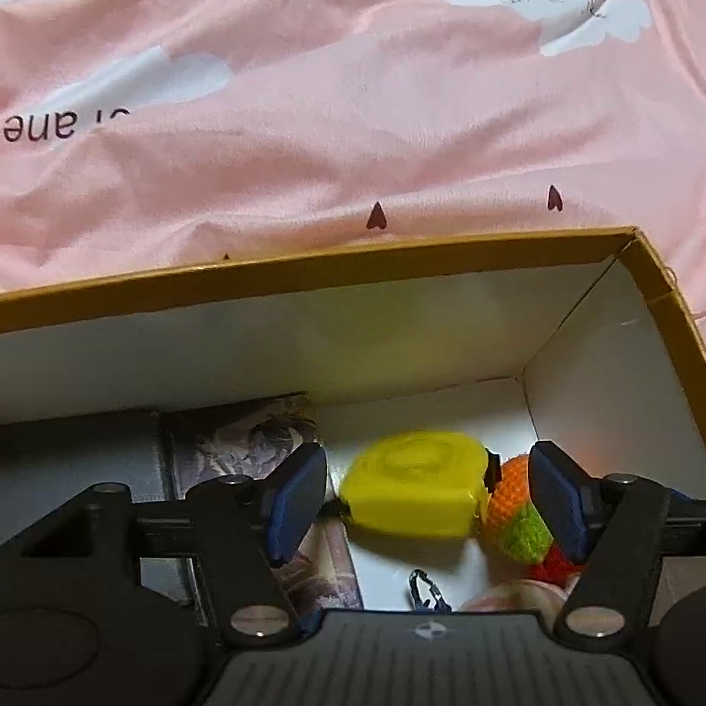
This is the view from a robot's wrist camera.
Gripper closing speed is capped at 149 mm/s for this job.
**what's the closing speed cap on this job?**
The closing speed is capped at 149 mm/s.

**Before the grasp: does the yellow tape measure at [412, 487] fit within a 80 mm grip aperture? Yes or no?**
Yes.

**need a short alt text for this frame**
Gripper reaching into an open box of small items

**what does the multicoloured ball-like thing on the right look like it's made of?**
It looks like knitted or crocheted yarn.

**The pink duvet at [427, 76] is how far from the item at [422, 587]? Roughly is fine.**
278 mm.

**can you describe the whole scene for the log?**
A black two-finger gripper is over an open box with a white interior and a brownish-gold rim. Inside are a yellow rounded object, a colourful woolly item, a small dark clip and some dark flat items on the left. Pink fabric with small dark hearts lies behind the box.

